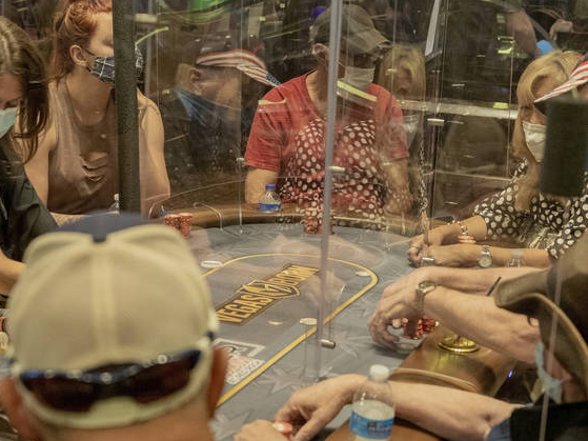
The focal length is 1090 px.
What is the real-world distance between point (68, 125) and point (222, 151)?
1.70 feet

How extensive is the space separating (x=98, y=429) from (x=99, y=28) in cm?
180

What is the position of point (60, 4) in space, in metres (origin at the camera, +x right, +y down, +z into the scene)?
(-0.54, -0.50, 2.47)

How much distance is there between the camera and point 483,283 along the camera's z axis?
2639 millimetres

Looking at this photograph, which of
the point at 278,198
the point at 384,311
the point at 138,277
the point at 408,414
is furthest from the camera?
the point at 278,198

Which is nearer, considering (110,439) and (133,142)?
(110,439)

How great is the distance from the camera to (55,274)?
41.1 inches

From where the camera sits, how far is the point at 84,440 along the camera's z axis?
1.05 meters

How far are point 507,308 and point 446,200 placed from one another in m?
1.76

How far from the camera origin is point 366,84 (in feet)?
9.24

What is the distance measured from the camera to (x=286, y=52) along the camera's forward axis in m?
2.63

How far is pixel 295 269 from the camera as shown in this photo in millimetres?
2773

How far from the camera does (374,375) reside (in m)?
2.01

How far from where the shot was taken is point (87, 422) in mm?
1039

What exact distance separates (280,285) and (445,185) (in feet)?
3.05

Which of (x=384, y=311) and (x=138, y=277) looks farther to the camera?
(x=384, y=311)

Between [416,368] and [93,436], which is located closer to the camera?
[93,436]

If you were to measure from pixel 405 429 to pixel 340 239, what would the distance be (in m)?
1.02

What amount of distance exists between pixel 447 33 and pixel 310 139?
916 mm

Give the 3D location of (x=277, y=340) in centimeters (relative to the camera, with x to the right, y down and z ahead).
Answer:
(-4, 27, 242)

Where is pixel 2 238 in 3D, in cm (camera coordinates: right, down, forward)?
(-66, 4, 244)

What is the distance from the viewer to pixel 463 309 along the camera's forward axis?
7.57 ft

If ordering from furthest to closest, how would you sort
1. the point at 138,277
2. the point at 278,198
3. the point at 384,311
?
1. the point at 278,198
2. the point at 384,311
3. the point at 138,277
